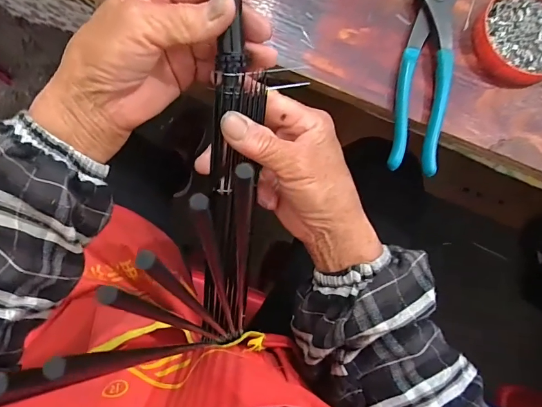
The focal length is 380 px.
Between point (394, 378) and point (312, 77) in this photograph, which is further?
point (312, 77)

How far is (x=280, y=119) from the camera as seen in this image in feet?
0.891

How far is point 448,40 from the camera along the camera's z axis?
322mm

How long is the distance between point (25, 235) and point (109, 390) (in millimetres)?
103

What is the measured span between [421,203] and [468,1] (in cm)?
22.3

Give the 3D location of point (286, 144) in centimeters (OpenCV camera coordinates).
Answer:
(1.0, -3.9, 25.4)

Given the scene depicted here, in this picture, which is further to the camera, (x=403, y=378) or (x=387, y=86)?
(x=387, y=86)

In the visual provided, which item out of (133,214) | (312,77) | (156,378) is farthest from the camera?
(133,214)

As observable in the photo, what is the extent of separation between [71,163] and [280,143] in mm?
134

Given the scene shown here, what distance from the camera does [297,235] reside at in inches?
11.36

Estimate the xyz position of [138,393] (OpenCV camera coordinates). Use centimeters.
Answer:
(-6.7, 9.6, 18.6)

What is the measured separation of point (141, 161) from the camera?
0.636 meters

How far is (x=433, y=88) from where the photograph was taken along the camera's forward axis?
1.063ft

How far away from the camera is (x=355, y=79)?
1.066 ft

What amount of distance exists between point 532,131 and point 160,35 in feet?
0.998

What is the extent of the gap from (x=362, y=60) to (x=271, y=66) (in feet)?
0.354

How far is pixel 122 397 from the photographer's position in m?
0.182

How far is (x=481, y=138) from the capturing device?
0.325 metres

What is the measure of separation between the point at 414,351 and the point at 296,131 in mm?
174

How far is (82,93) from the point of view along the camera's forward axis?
0.225 metres

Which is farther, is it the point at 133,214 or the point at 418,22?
the point at 133,214

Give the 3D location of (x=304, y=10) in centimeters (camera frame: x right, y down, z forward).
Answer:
(2.8, -16.4, 33.2)

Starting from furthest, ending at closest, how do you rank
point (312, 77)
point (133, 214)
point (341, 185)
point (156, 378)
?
point (133, 214) > point (312, 77) > point (341, 185) > point (156, 378)
